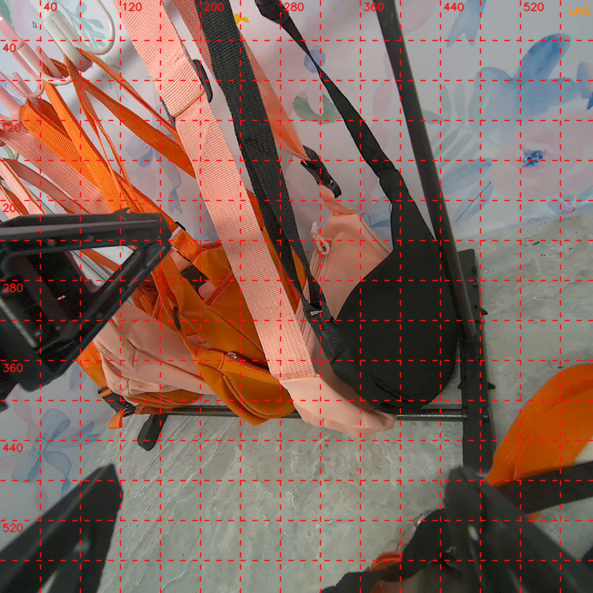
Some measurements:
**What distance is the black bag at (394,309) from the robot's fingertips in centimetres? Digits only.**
33.0

